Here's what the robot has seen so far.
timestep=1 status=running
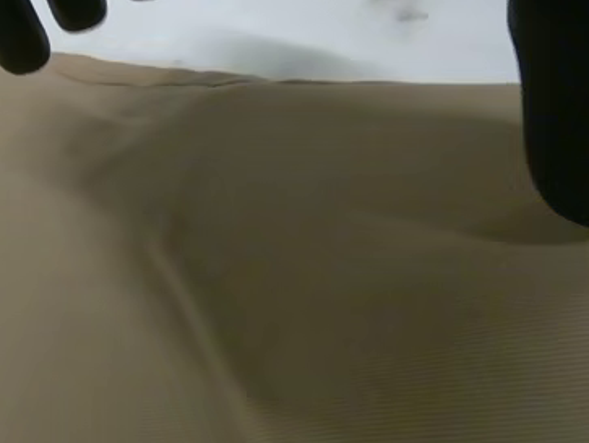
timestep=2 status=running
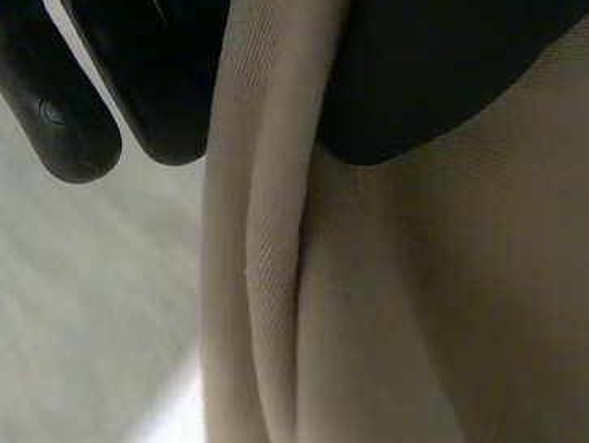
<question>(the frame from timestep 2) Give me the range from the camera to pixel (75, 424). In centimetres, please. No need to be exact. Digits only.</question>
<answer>60</answer>
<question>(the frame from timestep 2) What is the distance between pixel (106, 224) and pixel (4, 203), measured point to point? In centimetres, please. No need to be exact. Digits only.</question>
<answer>10</answer>
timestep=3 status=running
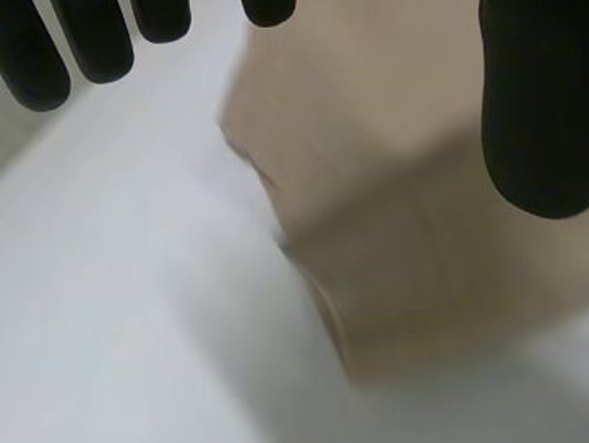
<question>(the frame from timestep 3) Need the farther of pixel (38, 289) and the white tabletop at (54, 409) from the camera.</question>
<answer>pixel (38, 289)</answer>
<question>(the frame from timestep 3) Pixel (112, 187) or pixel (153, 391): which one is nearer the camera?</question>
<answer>pixel (153, 391)</answer>
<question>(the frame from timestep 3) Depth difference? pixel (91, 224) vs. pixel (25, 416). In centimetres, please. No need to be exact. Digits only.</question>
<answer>10</answer>
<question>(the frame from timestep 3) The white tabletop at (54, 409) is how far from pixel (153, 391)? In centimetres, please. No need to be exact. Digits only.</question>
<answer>8</answer>
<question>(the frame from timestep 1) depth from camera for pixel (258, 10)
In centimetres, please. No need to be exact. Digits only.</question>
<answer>27</answer>
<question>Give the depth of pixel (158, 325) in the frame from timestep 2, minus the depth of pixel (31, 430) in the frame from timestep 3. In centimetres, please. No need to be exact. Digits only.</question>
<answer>26</answer>
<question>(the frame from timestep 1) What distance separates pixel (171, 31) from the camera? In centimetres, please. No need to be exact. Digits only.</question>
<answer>28</answer>
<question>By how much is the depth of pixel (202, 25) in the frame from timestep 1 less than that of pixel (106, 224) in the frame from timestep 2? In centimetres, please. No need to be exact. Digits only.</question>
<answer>33</answer>
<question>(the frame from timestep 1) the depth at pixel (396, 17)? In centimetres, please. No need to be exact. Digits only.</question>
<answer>26</answer>
